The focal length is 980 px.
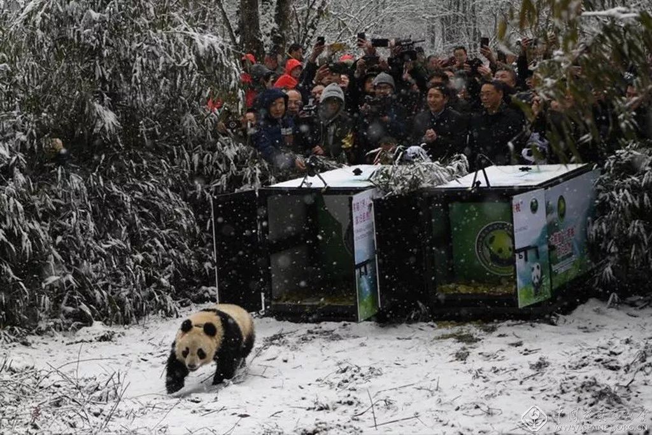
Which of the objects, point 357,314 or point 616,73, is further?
point 357,314

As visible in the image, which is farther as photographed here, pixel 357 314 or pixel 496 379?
pixel 357 314

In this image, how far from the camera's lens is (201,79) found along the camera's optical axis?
11.2 metres

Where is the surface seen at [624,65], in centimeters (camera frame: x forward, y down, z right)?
(530, -82, 162)

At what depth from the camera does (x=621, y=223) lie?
9.62 meters

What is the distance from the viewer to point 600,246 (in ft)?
33.0

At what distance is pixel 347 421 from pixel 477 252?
11.2 feet

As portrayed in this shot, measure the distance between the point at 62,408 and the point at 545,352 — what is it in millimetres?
3915

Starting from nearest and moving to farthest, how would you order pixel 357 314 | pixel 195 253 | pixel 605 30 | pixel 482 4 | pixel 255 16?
pixel 605 30 → pixel 357 314 → pixel 195 253 → pixel 255 16 → pixel 482 4

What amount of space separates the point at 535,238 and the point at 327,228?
8.43 feet

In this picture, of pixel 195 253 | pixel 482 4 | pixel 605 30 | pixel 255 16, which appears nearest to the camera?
pixel 605 30

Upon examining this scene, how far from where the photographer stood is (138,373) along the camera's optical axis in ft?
28.2

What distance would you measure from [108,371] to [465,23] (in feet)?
87.3

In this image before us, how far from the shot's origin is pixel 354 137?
1234 centimetres

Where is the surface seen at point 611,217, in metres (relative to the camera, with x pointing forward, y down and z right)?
(9.78, 0.00, 2.86)

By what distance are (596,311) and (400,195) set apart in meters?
2.23

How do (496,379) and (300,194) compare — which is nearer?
(496,379)

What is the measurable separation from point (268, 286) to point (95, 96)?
294 cm

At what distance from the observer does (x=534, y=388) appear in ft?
23.8

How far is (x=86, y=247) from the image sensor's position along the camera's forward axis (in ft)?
33.2

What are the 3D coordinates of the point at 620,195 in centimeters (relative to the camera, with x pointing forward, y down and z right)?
(962, -22, 290)

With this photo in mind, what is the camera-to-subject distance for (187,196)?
11406 millimetres

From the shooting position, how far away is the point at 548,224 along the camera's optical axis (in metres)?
9.35
